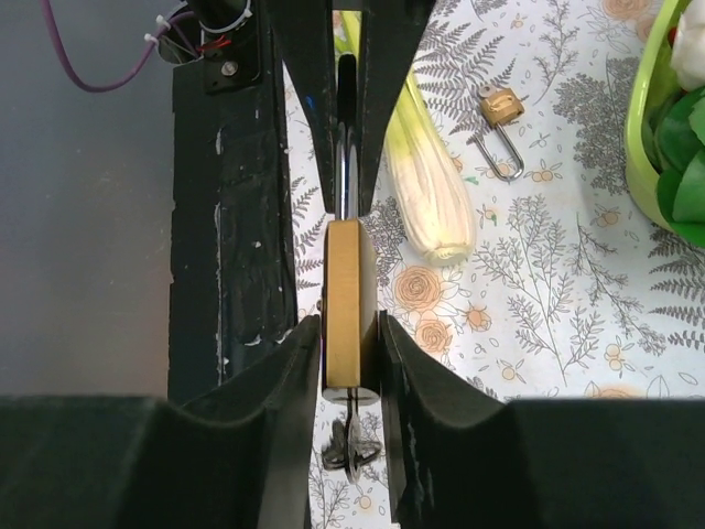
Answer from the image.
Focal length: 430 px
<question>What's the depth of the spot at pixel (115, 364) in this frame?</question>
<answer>That's 42.2 centimeters.</answer>
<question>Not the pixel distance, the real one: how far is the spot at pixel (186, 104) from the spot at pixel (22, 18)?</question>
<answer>Roughly 35.4 centimeters.</answer>
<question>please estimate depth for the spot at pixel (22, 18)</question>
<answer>The depth is 61.5 centimeters.</answer>
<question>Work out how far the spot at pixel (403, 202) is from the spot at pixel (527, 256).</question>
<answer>I'd say 11.0 centimeters.</answer>
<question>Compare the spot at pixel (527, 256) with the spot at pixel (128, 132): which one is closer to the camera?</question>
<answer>The spot at pixel (527, 256) is the nearer one.</answer>
